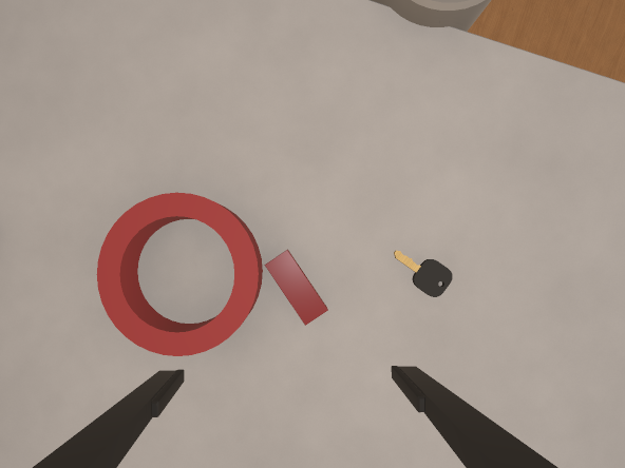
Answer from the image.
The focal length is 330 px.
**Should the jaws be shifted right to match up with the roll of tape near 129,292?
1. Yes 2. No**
2

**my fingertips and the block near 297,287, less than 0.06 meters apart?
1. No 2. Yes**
1

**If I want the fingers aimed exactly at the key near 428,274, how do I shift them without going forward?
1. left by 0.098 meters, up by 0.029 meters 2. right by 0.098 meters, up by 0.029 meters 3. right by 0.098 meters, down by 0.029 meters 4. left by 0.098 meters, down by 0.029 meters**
2

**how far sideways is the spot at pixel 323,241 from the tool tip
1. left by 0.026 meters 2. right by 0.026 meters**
2

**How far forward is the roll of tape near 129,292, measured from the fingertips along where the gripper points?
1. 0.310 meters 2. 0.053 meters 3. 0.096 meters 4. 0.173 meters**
3

